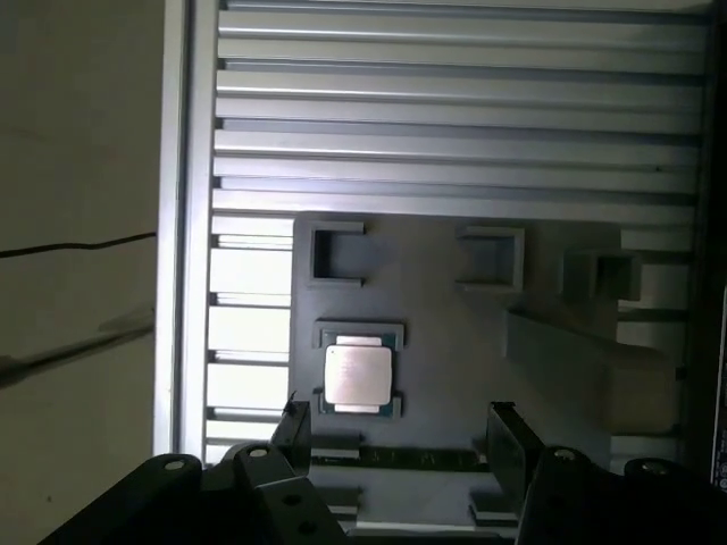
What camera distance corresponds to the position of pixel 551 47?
297mm

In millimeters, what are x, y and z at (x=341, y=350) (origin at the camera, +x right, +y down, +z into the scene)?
(-15, 46, 284)

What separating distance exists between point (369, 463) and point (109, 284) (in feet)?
3.501

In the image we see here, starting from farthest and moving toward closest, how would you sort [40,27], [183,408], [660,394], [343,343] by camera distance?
[40,27], [183,408], [343,343], [660,394]

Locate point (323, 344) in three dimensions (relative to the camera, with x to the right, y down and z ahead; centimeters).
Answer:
(-2.7, 4.3, 29.0)

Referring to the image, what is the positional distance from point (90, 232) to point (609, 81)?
1190 millimetres

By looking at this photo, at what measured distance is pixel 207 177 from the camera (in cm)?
30.2

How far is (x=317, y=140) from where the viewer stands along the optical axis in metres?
0.301

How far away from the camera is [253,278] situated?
30.5 cm

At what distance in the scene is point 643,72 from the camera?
0.296m

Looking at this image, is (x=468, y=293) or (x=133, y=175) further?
(x=133, y=175)

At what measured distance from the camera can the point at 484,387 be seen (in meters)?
0.299

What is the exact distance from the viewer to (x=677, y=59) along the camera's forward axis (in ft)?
0.969

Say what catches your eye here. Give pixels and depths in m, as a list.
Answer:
- cpu [360, 376]: 0.285 m

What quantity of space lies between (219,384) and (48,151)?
1140mm

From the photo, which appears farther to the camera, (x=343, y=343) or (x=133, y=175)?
(x=133, y=175)

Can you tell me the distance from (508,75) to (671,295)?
0.185 m

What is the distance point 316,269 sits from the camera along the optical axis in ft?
0.886
